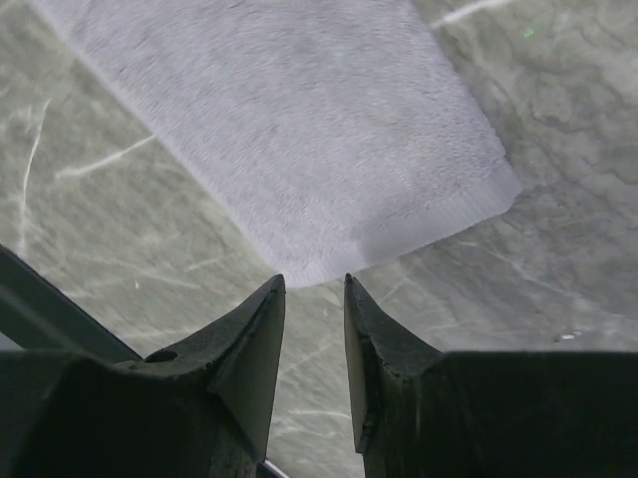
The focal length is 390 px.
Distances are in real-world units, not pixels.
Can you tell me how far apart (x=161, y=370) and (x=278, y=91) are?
133 millimetres

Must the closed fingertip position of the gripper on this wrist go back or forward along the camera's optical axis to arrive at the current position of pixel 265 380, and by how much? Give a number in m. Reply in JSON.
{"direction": "back", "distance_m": 0.043}

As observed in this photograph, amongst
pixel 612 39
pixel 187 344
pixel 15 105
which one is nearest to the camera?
pixel 187 344

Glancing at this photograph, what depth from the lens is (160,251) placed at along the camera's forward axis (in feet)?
0.792

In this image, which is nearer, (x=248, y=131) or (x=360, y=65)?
(x=360, y=65)

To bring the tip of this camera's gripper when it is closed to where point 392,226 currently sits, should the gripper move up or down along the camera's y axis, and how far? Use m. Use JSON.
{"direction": "up", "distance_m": 0.023}

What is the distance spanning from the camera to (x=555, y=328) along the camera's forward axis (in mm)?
191

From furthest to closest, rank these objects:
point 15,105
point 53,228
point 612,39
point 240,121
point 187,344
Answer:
point 53,228, point 15,105, point 240,121, point 612,39, point 187,344

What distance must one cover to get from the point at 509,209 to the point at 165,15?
0.544 feet

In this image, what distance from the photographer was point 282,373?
27.4cm

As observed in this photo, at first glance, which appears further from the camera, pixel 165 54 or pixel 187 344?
pixel 165 54

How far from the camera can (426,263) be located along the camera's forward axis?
19.2 cm

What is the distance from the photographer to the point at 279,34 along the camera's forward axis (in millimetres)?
154

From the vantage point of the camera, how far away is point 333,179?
0.593 feet

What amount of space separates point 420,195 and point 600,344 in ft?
0.385

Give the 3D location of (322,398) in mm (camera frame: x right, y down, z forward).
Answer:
(-3, 115, 276)

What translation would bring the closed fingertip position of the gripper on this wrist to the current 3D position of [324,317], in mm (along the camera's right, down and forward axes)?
(4, 29, 82)

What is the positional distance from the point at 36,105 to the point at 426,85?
20.3cm

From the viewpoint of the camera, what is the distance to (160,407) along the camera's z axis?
0.048 meters

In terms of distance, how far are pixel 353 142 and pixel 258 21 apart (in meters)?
0.061

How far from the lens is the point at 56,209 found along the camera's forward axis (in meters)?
0.249

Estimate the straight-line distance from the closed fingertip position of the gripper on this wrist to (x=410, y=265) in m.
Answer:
0.066

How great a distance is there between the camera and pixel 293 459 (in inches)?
13.30

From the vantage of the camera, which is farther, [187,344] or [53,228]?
[53,228]

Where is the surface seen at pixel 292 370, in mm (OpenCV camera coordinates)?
(-23, 92, 269)

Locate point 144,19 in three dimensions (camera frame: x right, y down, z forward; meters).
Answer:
(-0.078, -0.093, 0.166)

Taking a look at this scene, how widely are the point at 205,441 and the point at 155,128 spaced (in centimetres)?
17.1
